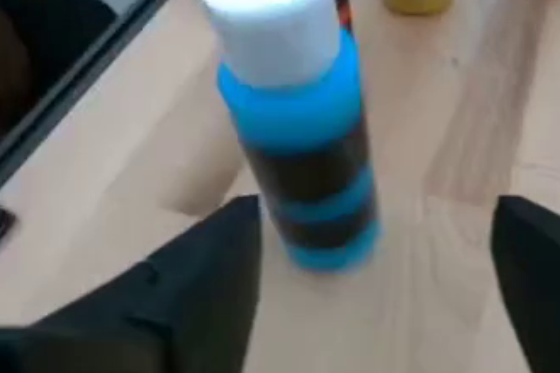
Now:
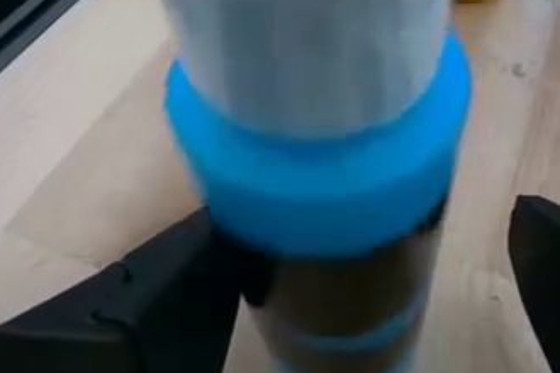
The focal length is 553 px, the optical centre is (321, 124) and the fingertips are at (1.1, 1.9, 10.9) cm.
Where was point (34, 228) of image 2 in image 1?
[127, 191]
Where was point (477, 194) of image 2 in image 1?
[419, 149]
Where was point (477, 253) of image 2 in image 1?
[417, 187]
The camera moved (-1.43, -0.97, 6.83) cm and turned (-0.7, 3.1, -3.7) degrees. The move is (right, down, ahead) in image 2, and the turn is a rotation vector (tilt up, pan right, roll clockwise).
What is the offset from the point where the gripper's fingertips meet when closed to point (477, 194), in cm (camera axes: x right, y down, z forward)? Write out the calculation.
Match in image 1: (419, 149)
Lens distortion: small
Corrected for the turn = (419, 149) rotated by (0.7, -3.1, 3.7) degrees = (387, 147)
Disparity in x = 387 - 477 = -90 px
Pixels from centre = 387 - 321 = 66 px
Depth = (focal length * move right - pixels from centre * move ahead) / disparity = (553 * (-1.43) - 66 * 6.83) / (-90) = (-790.79 - 450.78) / (-90) = -1241.57 / (-90) = 13.8 cm
Right of the camera = (x - centre x) * depth / focal length = (477 - 321) * 13.8 / 553 = 3.9 cm
Down from the camera = (y - centre y) * depth / focal length = (194 - 124) * 13.8 / 553 = 1.7 cm
Offset = (right, down, depth) - fingertips = (3.9, 1.7, 13.8) - (1.1, 1.9, 10.9) = (2.8, -0.2, 2.9) cm
Is that point where the fingertips would close? no
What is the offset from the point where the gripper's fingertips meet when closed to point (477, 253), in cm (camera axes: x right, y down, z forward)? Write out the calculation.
Match in image 1: (417, 187)
Lens distortion: small
Corrected for the turn = (417, 187) rotated by (0.7, -3.1, 3.7) degrees = (382, 185)
Disparity in x = 382 - 477 = -95 px
Pixels from centre = 382 - 321 = 61 px
Depth = (focal length * move right - pixels from centre * move ahead) / disparity = (553 * (-1.43) - 61 * 6.83) / (-95) = (-790.79 - 416.63) / (-95) = -1207.42 / (-95) = 12.7 cm
Right of the camera = (x - centre x) * depth / focal length = (477 - 321) * 12.7 / 553 = 3.6 cm
Down from the camera = (y - centre y) * depth / focal length = (253 - 124) * 12.7 / 553 = 3.0 cm
Offset = (right, down, depth) - fingertips = (3.6, 3.0, 12.7) - (1.1, 1.9, 10.9) = (2.5, 1.1, 1.8) cm
Is that point where the fingertips would close? maybe
